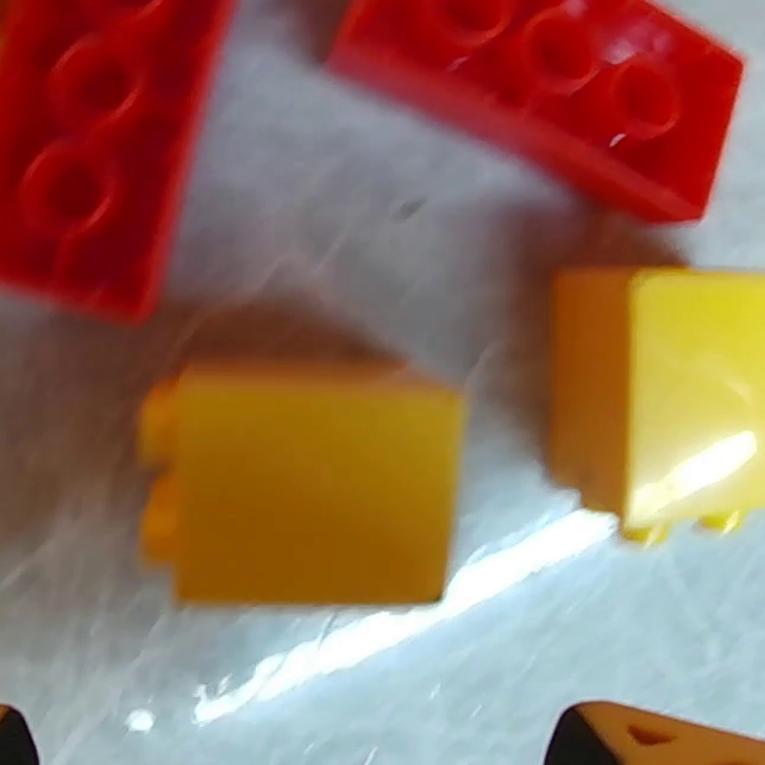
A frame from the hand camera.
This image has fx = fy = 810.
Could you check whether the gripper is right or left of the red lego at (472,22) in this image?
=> left
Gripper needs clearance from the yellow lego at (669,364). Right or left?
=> left
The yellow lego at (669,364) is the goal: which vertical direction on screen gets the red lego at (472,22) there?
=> down
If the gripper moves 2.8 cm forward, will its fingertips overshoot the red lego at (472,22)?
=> no
